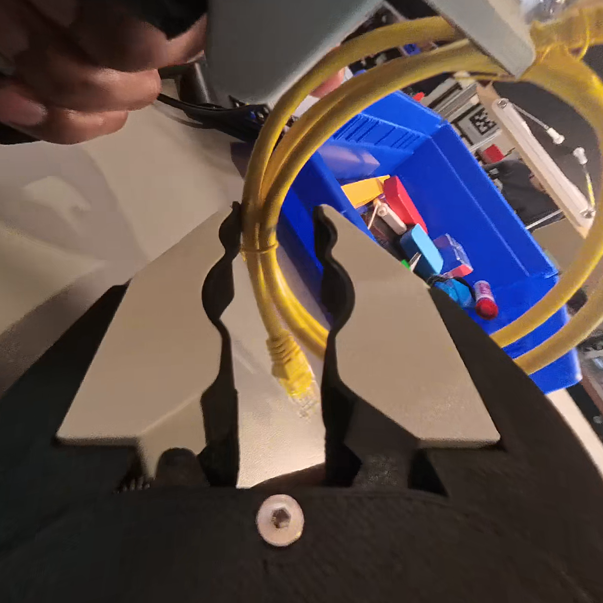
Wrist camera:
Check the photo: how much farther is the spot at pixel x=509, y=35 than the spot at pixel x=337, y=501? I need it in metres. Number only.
0.028
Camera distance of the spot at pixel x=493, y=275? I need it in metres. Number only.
0.479
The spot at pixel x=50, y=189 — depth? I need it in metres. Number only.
0.159
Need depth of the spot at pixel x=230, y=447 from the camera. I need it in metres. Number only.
0.170
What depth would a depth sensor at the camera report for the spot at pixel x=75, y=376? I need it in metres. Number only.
0.073
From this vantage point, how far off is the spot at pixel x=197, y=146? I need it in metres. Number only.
0.248
